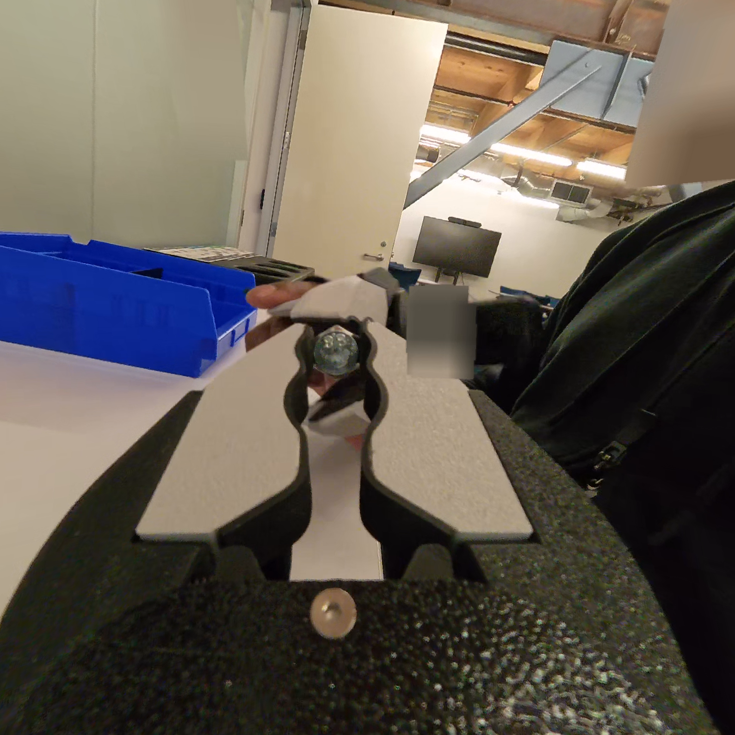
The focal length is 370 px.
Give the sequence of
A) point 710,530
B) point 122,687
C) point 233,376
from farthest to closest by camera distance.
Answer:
point 710,530 > point 233,376 > point 122,687

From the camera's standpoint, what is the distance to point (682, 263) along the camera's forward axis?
254mm

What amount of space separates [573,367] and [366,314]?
165 millimetres

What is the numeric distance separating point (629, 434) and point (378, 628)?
184mm

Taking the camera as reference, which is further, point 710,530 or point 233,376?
point 710,530

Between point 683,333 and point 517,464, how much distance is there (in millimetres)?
191

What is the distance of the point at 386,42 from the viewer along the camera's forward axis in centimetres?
247.6

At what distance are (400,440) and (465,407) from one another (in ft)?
0.07

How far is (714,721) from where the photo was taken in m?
0.13

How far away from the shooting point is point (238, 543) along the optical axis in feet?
0.21

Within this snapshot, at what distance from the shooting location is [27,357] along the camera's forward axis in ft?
1.10

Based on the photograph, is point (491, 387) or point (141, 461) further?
point (491, 387)

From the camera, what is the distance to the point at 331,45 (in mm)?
2499

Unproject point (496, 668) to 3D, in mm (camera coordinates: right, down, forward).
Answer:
(15, 37, 47)

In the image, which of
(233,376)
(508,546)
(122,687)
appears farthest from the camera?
(233,376)

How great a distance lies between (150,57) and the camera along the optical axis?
40.28 inches

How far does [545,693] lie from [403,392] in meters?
0.06

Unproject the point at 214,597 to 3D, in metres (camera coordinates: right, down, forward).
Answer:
(-0.021, 0.032, 0.050)

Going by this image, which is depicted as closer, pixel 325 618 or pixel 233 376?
pixel 325 618

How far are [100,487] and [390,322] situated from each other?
0.18m

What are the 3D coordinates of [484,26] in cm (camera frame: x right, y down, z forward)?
(86.1, -255.0, 283.5)

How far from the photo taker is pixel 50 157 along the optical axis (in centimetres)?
76.0

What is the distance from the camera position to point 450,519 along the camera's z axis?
6.8 cm
